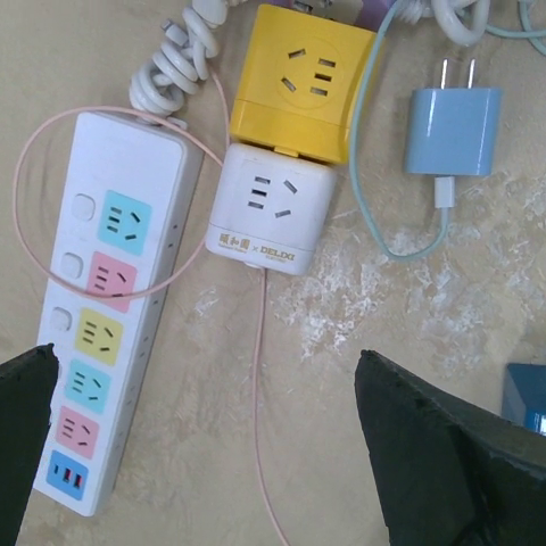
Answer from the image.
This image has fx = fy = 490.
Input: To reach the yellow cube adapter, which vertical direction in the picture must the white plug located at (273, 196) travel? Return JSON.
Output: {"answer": "up"}
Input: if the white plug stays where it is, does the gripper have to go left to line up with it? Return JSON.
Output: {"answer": false}
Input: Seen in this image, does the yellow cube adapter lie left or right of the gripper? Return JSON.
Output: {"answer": "right"}
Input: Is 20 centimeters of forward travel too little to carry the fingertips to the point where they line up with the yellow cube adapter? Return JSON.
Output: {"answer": false}
